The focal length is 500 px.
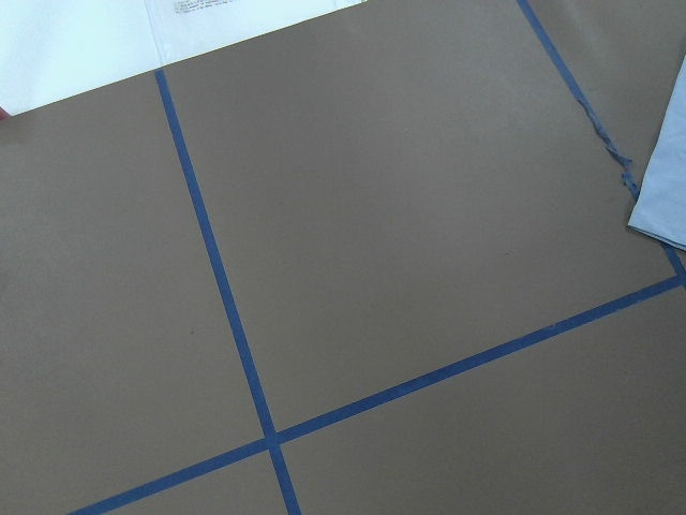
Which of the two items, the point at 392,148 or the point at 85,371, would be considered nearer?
the point at 85,371

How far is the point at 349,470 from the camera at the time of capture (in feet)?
1.37

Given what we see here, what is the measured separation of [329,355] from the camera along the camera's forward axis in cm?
44.4

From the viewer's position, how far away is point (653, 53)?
0.53m

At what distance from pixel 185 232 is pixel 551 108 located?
1.272 ft

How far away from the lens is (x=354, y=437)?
1.394 feet

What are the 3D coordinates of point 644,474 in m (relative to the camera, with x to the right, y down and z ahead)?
(0.250, 0.178, 0.411)

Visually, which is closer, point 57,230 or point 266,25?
point 57,230

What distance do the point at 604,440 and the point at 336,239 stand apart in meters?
0.29

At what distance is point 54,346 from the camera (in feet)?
1.48

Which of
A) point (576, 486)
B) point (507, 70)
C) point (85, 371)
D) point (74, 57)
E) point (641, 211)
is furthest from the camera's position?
point (74, 57)

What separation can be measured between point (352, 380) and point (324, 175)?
20.0 cm

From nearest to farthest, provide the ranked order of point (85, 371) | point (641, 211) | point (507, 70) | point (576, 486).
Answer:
point (576, 486) < point (85, 371) < point (641, 211) < point (507, 70)

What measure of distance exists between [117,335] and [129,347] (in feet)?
0.05

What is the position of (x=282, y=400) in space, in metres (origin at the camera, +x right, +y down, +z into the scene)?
(-0.053, 0.122, 0.434)

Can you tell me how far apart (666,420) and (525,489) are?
136 millimetres

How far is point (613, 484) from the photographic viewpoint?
0.41m

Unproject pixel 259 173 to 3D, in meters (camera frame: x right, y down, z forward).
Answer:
(-0.083, -0.087, 0.496)

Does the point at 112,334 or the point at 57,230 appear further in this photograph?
the point at 57,230

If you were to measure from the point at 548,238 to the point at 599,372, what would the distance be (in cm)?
12.8

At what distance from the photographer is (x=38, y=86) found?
63.8 cm

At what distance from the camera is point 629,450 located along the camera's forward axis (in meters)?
0.42

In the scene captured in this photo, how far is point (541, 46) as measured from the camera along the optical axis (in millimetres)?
532
